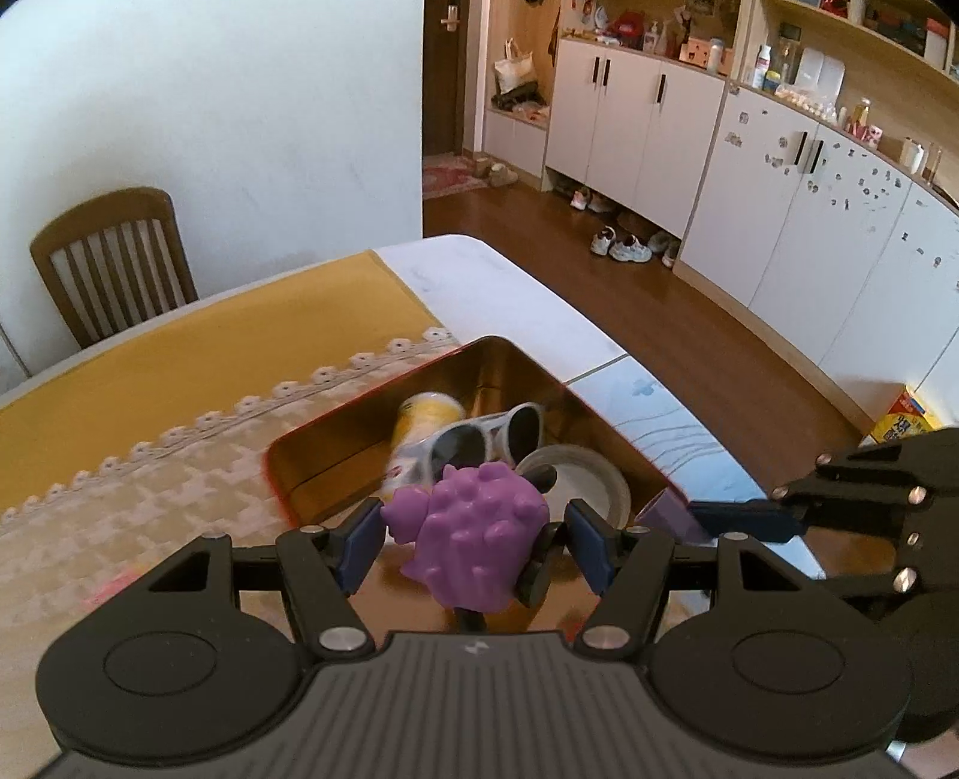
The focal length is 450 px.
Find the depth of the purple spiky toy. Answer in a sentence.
From the lens, the purple spiky toy is about 0.128 m away.
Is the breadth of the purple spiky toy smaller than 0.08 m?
yes
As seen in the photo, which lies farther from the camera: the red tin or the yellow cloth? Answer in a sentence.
Of the red tin and the yellow cloth, the more distant from the viewpoint is the yellow cloth.
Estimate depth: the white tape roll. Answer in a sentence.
By my estimate, the white tape roll is 0.269 m from the camera.
